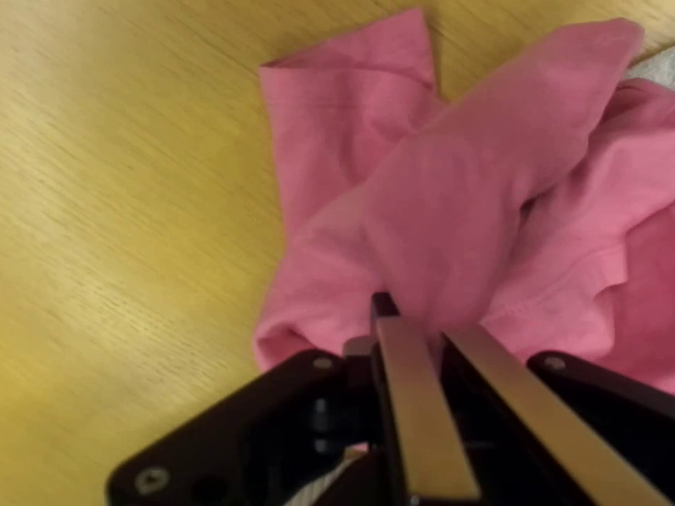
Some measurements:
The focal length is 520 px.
Q1. Could you estimate how far pixel (519, 169) is from the camera?
A1. 0.157 meters

Q2. Can you tell me whether pixel (74, 76) or pixel (550, 399) is closer to the camera?
A2. pixel (550, 399)

Q3. Pixel (209, 230) — depth?
A3. 0.268 meters

Q4. What is the depth value of pixel (247, 90)?
A4. 0.247 meters

Q5. distance camera pixel (181, 210)
A5. 0.266 meters

Q6. How far is pixel (519, 169) from pixel (247, 90)?
A6. 0.142 meters

